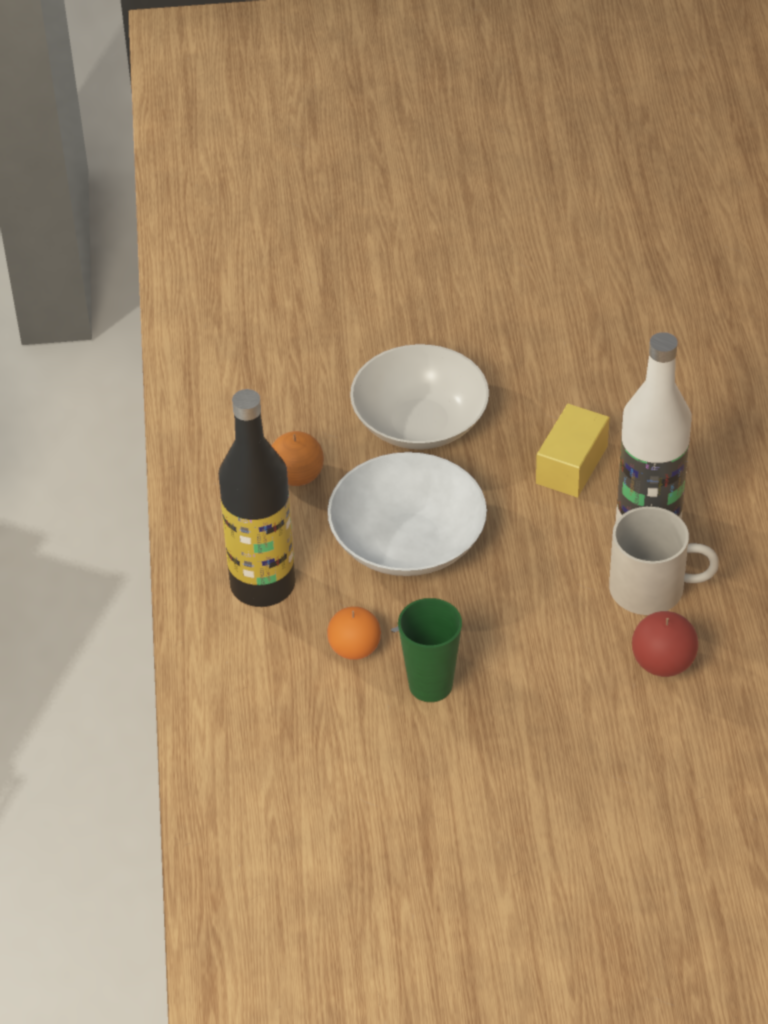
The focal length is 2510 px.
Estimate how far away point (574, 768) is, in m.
2.708
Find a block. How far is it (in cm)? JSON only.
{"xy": [572, 450], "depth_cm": 294.9}
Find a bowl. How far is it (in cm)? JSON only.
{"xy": [407, 513], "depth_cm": 295.5}
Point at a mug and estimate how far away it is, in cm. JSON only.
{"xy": [652, 560], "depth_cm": 289.8}
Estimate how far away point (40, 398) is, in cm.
422.1
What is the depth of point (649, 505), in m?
2.855
